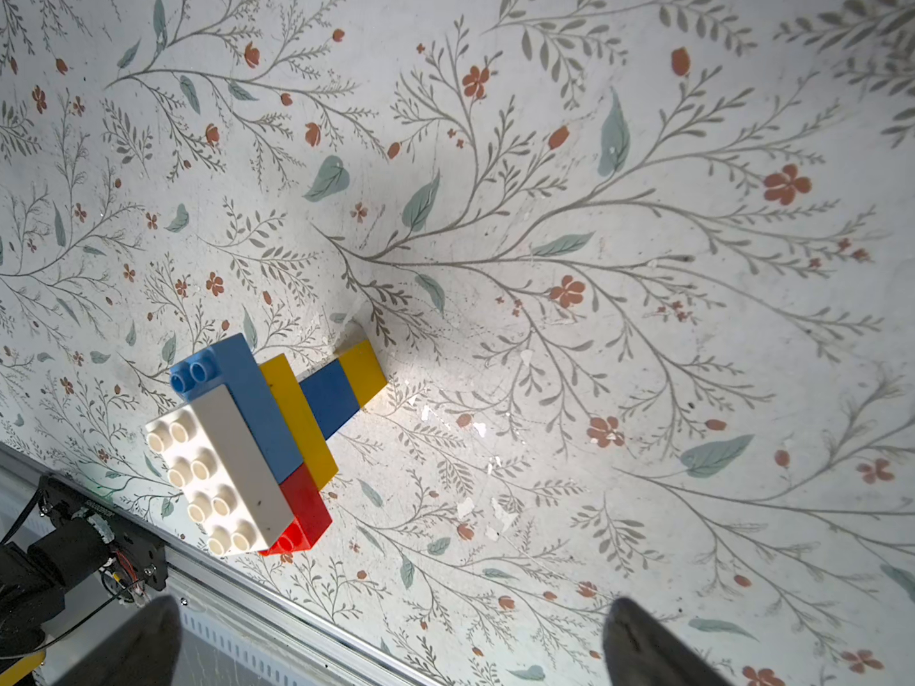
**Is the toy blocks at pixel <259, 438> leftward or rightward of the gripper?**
left

